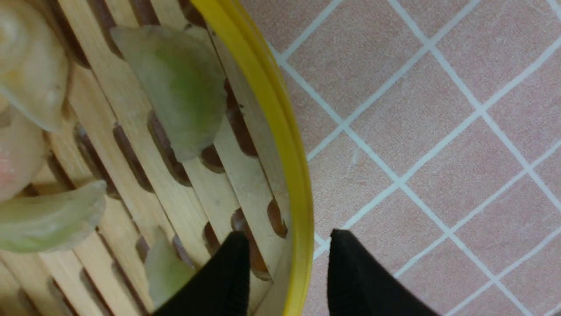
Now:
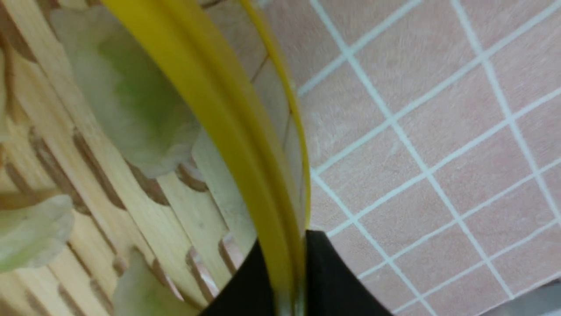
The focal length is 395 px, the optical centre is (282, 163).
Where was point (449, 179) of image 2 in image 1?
[427, 187]
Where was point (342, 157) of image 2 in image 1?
hidden
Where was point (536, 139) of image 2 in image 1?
[517, 129]
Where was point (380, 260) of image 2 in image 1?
hidden
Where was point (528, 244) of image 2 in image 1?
[540, 255]
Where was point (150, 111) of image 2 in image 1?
moved
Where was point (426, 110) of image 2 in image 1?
[380, 110]
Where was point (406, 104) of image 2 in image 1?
[356, 105]
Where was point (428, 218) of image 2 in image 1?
[413, 235]
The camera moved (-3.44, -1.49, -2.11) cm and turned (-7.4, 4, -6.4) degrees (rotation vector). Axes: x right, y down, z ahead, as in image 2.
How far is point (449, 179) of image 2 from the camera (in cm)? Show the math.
In image 1: (427, 187)
Lens distortion: small
Corrected for the turn = (427, 187) rotated by (7.4, -4, 6.4) degrees = (396, 150)
Disparity in x = 396 - 449 = -53 px
Pixels from centre = 396 - 282 = 114 px
Depth = (focal length * move right - pixels from centre * move ahead) / disparity = (395 * (-3.44) - 114 * (-2.11)) / (-53) = (-1358.8 - (-240.54)) / (-53) = -1118.26 / (-53) = 21.1 cm
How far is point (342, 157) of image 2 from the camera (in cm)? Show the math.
In image 1: hidden, so can't triangulate
Depth by eye: about 19.7 cm
